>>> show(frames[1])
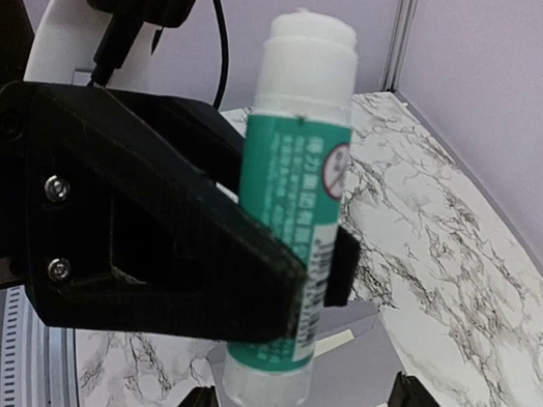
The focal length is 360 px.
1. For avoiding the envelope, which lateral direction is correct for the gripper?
left
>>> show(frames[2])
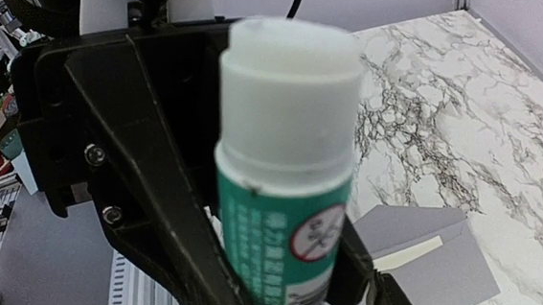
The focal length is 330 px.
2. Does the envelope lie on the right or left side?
right
